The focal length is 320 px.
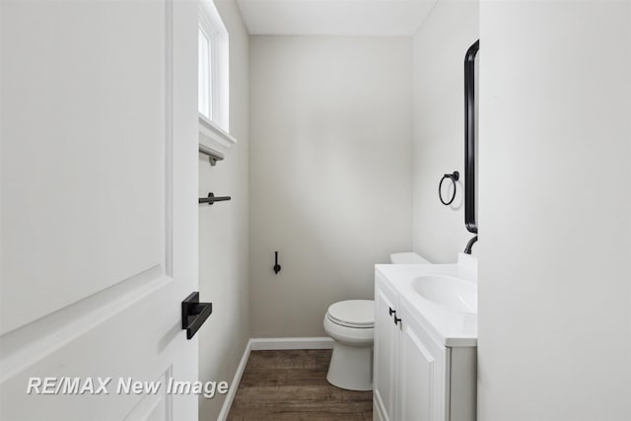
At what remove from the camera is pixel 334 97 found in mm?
2572

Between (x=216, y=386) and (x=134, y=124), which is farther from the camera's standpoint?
(x=216, y=386)

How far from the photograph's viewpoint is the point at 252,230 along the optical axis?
259 centimetres

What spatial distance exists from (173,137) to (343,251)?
211 cm

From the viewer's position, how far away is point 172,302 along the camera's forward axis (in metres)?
0.63

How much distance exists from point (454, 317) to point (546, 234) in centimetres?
49

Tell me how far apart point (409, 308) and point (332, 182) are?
1533 mm

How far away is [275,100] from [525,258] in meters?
2.23

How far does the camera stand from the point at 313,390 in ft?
6.67

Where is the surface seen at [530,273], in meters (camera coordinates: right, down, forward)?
(0.46, 0.13, 0.69)

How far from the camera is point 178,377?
0.67 metres

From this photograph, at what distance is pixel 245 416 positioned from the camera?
1.82 m

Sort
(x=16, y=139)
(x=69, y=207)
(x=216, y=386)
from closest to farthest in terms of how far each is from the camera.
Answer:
(x=16, y=139)
(x=69, y=207)
(x=216, y=386)

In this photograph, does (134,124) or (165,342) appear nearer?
(134,124)

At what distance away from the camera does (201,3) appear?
155 cm

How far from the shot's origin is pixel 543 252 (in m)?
0.65

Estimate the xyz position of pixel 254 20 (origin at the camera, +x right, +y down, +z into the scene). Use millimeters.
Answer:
(-437, -1371, 2330)

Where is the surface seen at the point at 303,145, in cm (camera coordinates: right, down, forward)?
(-10, -52, 258)

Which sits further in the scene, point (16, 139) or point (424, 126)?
point (424, 126)

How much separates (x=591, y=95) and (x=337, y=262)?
2.18 m

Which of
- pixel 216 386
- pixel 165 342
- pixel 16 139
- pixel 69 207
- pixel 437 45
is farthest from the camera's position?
pixel 437 45

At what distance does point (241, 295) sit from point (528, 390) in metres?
1.88

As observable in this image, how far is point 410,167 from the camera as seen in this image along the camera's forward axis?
261 centimetres
